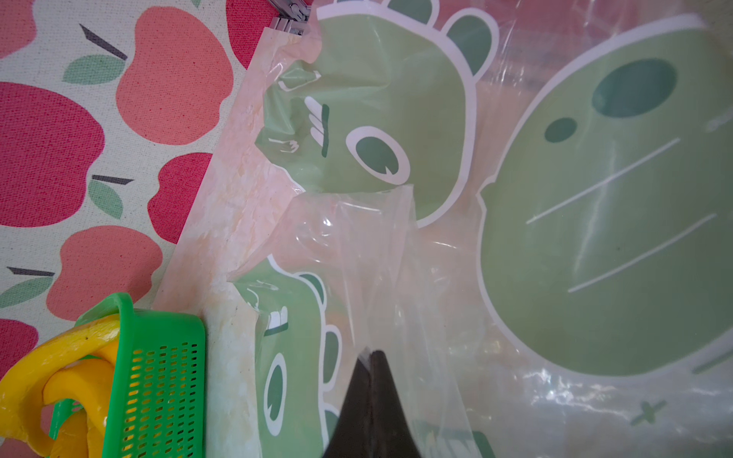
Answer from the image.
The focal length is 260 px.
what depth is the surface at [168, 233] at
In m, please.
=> 0.485m
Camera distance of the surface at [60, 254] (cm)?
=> 40.3cm
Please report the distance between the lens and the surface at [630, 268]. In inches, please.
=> 3.4in
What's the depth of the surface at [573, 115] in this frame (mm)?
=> 89mm
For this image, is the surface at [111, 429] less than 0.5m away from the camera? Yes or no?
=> yes
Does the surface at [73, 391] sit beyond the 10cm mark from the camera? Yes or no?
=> yes
